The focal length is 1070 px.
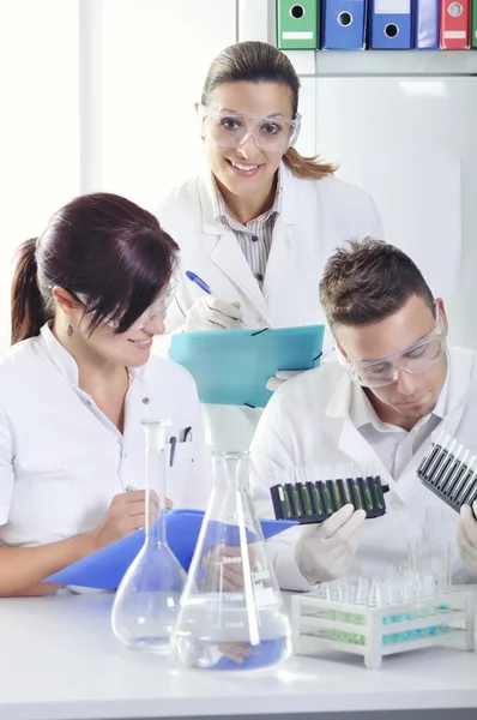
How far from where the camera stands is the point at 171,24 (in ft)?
11.9

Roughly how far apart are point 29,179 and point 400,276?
2045mm

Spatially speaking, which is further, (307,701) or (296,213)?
(296,213)

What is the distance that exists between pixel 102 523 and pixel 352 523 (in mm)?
386

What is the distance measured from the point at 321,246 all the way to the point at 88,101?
52.6 inches

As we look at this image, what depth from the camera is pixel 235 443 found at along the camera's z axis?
8.48 ft

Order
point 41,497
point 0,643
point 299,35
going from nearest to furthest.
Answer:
point 0,643 → point 41,497 → point 299,35

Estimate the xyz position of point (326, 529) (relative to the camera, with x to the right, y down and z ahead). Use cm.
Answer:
(13, 24, 154)

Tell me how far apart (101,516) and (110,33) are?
2303 mm

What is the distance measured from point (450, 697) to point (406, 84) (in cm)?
256

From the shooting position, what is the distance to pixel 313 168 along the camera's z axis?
2.74 metres

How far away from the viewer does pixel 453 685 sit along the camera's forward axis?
1.15 metres

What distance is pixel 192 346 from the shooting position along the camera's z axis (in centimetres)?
227

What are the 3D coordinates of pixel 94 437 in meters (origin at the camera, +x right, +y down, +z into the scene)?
(-0.24, 0.13, 1.81)

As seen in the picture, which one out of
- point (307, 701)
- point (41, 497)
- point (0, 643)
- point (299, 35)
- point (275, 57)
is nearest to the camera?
point (307, 701)

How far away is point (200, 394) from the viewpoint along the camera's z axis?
2377 millimetres

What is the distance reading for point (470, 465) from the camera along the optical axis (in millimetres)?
1487

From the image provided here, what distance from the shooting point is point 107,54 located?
11.9 feet

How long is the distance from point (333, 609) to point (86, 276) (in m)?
0.76

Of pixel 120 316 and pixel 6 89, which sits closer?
pixel 120 316

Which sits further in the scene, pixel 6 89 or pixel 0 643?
pixel 6 89

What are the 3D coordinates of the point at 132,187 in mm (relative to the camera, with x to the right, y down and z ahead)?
(-361, -586, 3652)

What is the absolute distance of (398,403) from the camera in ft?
6.16
